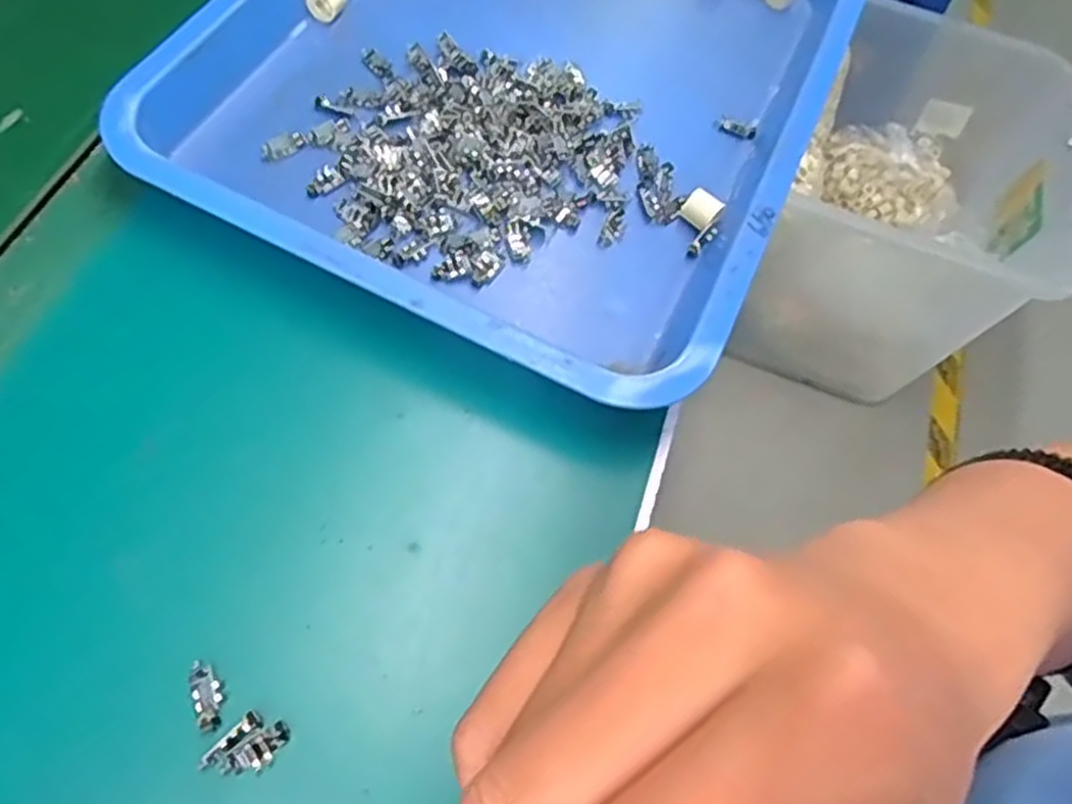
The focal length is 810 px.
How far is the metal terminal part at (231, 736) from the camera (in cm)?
31.2
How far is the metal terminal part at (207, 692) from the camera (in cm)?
31.9
